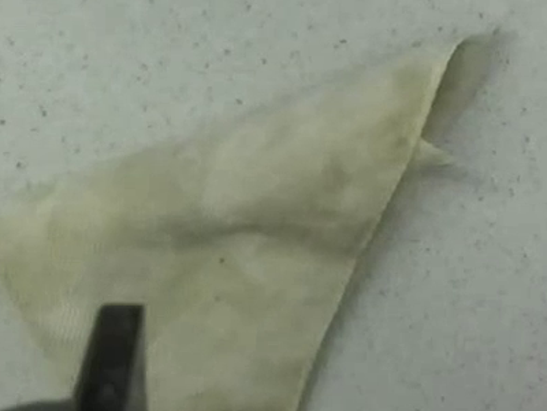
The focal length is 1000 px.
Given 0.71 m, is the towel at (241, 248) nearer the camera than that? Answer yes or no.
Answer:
yes
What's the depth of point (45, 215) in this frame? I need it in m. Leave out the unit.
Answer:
0.393
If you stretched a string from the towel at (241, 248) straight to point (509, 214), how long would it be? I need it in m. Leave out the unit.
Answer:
0.111
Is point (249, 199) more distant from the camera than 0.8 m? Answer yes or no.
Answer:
no
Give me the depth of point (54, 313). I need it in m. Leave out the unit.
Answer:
0.406
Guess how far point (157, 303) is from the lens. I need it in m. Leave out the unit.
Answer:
0.411
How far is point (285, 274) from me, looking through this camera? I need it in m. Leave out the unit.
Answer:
0.404
